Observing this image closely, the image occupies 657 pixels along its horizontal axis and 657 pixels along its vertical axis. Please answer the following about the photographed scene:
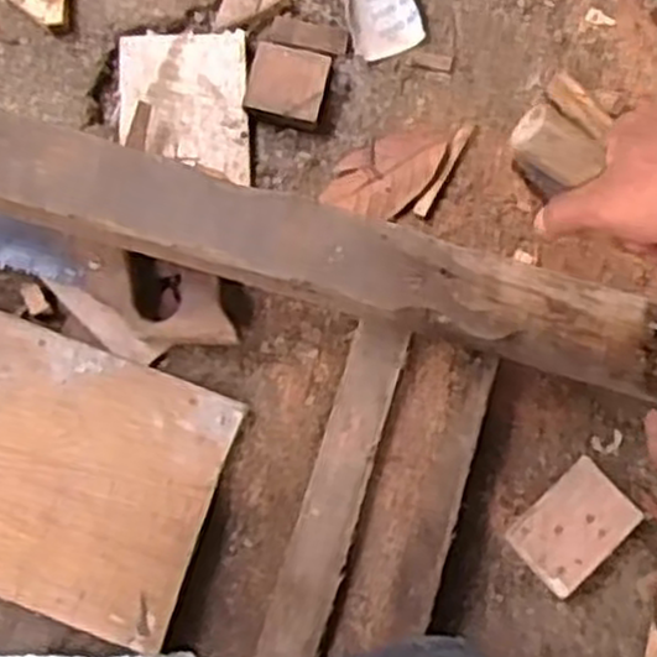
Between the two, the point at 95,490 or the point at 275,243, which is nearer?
the point at 275,243

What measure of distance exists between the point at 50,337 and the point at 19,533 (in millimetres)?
134

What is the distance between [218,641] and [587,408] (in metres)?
0.303

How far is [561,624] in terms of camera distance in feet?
2.154

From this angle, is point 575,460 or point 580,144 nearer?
point 580,144

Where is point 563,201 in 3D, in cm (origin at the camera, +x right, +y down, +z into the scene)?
(11.9, -6.4, 46.3)

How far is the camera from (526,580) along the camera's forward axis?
66.5cm

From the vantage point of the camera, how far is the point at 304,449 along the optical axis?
0.698m

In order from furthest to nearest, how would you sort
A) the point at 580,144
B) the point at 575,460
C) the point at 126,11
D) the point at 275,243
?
the point at 126,11 → the point at 575,460 → the point at 275,243 → the point at 580,144

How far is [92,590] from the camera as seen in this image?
26.74 inches

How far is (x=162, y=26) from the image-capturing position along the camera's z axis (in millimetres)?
775

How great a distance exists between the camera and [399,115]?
0.742 m

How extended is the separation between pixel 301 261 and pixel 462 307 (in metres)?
0.108

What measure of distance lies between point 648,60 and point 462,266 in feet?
0.879

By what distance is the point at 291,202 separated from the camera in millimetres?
614

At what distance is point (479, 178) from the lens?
72.1 centimetres

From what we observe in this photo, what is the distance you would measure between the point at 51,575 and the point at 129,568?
2.03 inches

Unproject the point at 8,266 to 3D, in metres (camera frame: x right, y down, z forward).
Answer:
(-0.236, -0.048, 0.732)

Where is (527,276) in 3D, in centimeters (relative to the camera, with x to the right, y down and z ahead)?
(13.3, -3.4, 61.9)

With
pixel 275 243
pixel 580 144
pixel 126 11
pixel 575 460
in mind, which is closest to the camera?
pixel 580 144

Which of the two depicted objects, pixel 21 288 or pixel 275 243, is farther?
pixel 21 288

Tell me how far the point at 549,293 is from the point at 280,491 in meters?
0.240

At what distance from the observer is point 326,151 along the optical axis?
2.492 feet
